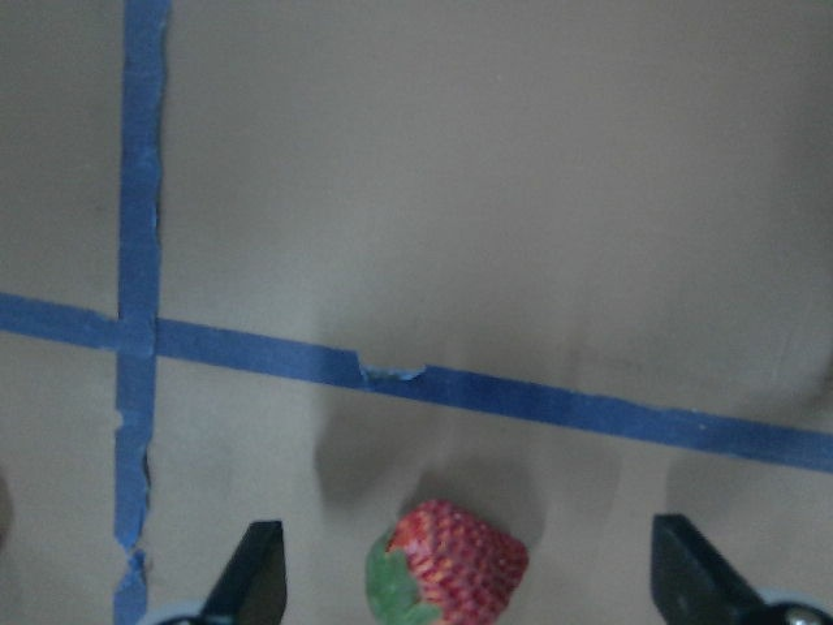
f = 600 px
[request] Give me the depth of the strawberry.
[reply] 13.1 cm
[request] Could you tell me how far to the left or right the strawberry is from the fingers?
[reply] left 0.6 cm
